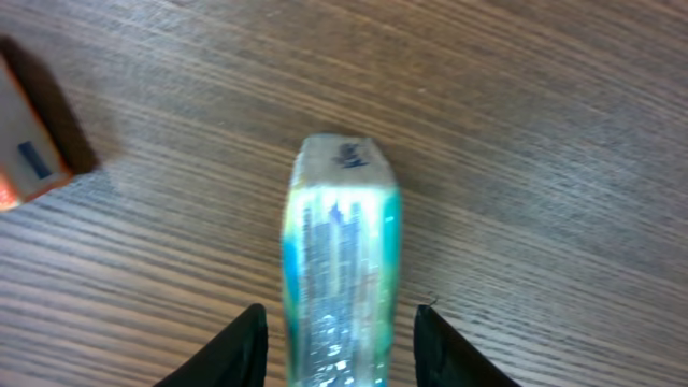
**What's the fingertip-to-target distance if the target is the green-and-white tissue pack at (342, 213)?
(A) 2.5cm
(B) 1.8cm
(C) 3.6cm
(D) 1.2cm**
C

